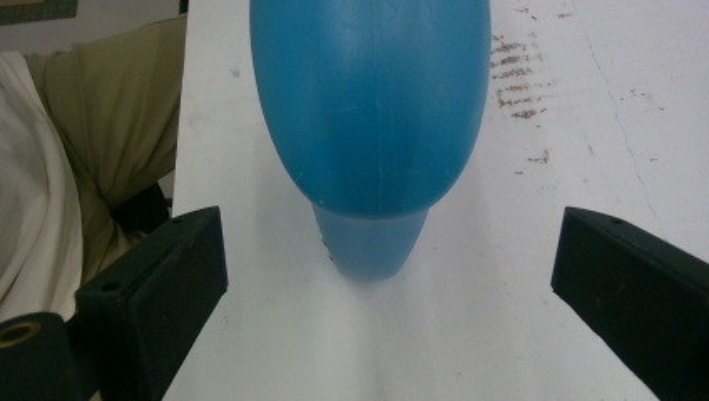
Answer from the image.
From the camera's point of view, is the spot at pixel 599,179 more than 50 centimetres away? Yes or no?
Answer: no
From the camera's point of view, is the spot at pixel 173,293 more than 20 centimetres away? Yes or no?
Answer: no
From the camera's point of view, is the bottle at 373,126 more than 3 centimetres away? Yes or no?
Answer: yes
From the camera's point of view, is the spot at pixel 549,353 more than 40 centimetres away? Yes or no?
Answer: no
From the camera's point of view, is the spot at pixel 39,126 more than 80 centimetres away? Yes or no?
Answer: no
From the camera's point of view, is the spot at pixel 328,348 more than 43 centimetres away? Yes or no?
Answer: no
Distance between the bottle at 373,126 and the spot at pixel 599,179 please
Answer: ~22.3 centimetres
